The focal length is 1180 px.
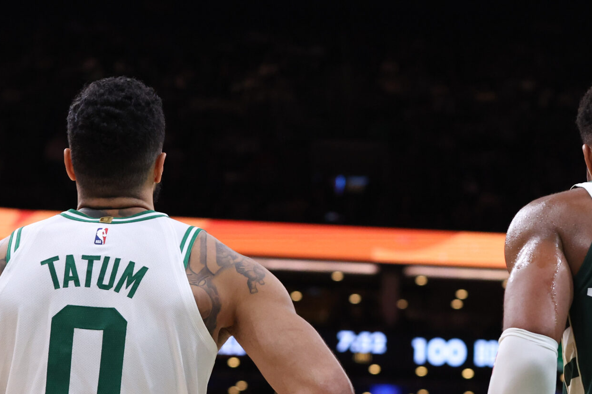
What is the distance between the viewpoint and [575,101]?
22.5 meters

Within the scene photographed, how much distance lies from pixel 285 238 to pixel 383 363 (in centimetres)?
263

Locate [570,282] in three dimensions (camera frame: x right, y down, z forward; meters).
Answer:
(0.68, 0.21, 2.87)

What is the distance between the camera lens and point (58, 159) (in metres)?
21.0

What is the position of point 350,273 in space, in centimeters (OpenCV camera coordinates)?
(93, 130, 2000)

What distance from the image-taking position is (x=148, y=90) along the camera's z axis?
3089mm

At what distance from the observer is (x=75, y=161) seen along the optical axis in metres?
3.09

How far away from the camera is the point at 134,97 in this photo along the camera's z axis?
3.07 m

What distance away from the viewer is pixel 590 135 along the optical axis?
3.22 meters

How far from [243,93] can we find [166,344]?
19.6 m

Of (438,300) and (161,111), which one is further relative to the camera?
(438,300)

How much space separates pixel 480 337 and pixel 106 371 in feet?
55.1

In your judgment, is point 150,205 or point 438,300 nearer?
point 150,205

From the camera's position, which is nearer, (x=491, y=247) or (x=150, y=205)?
(x=150, y=205)

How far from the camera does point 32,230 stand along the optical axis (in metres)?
3.02

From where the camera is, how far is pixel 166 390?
9.13 ft

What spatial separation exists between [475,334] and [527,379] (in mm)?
16672

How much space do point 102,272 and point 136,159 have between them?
345 mm

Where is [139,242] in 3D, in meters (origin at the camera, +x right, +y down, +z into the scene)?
(-0.38, 0.11, 2.92)

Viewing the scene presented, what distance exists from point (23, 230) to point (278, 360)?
2.57ft

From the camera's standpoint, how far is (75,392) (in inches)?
109
